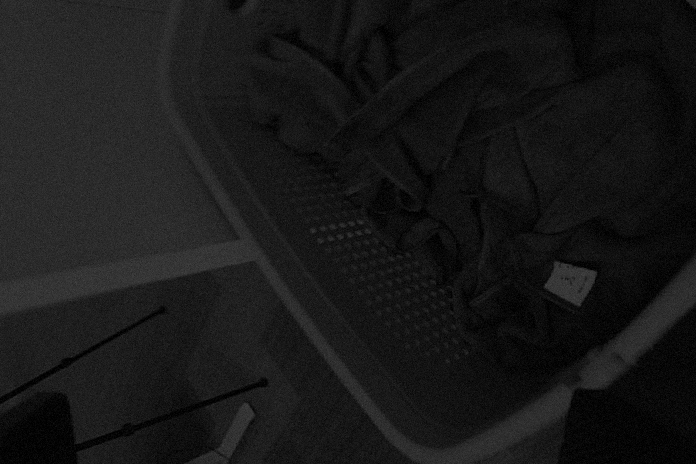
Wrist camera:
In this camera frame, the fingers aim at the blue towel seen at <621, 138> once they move up.
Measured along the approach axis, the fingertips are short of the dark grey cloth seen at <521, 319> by 27 centimetres.
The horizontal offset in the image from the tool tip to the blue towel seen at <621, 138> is 17 centimetres to the right.
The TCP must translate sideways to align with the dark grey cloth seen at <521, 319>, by 14 centimetres to the right.
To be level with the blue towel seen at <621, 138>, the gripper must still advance 25 centimetres.
